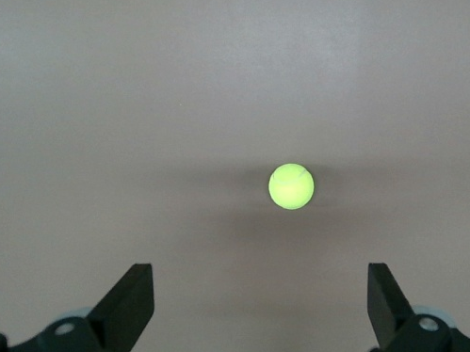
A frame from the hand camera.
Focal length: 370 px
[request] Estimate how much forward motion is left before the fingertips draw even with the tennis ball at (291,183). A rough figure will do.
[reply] Around 33 cm to go.
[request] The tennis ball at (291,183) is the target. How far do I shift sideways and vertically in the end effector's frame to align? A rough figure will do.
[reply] You'd move 2 cm right and 4 cm down.
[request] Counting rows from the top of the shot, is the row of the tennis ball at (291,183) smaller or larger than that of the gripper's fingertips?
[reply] The row number is smaller for the tennis ball at (291,183).
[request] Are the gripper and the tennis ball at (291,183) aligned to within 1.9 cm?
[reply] No.
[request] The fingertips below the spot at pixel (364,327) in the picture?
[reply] No.
